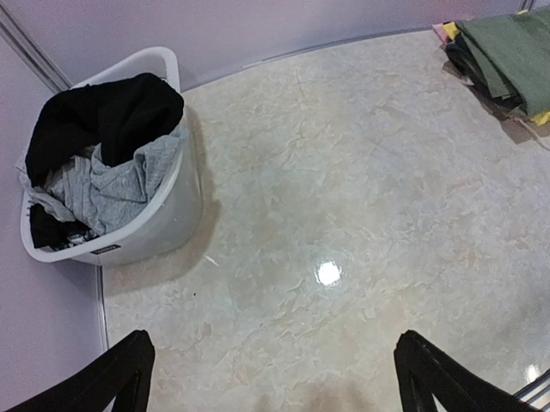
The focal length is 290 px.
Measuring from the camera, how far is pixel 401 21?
0.543 m

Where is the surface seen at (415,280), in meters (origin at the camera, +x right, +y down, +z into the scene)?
(0.189, 0.104, 0.348)

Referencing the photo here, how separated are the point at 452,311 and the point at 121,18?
2.313 ft

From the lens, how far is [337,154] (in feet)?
1.456

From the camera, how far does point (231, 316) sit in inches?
14.66

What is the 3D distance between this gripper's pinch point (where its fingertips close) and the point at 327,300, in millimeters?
287

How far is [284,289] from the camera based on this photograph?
376 millimetres

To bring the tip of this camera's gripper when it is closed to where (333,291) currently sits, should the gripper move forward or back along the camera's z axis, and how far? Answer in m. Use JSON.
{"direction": "forward", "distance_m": 0.271}

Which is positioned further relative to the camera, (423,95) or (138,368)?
(423,95)

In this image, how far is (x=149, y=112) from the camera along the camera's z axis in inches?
12.17

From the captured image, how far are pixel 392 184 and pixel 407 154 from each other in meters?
0.063

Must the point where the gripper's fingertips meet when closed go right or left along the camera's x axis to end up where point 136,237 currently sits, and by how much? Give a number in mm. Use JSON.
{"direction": "left", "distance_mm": 165}

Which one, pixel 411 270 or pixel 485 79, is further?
pixel 485 79

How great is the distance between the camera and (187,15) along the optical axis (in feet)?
1.474

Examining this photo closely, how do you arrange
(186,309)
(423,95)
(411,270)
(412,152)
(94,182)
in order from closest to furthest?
(94,182) < (411,270) < (186,309) < (412,152) < (423,95)

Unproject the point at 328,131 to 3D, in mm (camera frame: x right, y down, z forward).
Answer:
(91, -114, 464)

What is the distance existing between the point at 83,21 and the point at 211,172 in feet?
1.245

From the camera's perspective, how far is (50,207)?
32.2 cm

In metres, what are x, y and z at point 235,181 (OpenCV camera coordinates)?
(-0.059, -0.032, 0.457)

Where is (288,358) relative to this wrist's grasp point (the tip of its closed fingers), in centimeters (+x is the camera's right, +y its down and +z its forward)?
(1.9, 14.7, 24.5)

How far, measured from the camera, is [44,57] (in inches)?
15.85

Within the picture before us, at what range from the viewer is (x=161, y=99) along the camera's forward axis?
319 millimetres

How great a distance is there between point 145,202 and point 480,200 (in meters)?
0.468

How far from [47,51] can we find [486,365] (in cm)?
89.4

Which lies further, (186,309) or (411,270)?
(186,309)

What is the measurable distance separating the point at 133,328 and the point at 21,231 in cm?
22.4

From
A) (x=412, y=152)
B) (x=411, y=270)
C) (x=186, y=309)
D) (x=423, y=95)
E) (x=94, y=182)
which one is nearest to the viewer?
(x=94, y=182)
